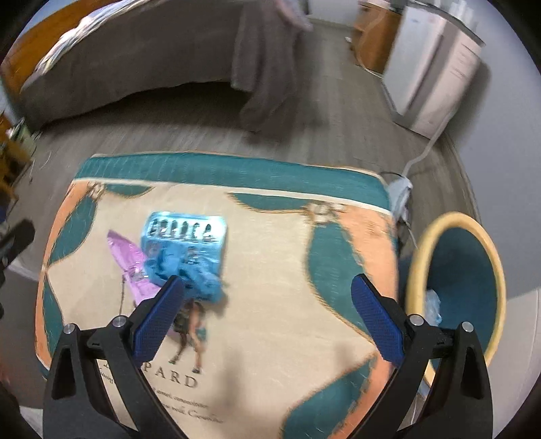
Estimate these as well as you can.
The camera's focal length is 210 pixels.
Query: Is the point at <177, 189> at less than 10 centimeters from the camera? Write 1 for yes and 0 for no.
Result: 0
Query: Is the point at <333, 294> at less than 40 centimeters from the camera? Write 1 for yes and 0 for no.
Result: 1
Query: Is the point at <234, 99> at less than 50 centimeters from the camera? Write 1 for yes and 0 for no.
Result: 0
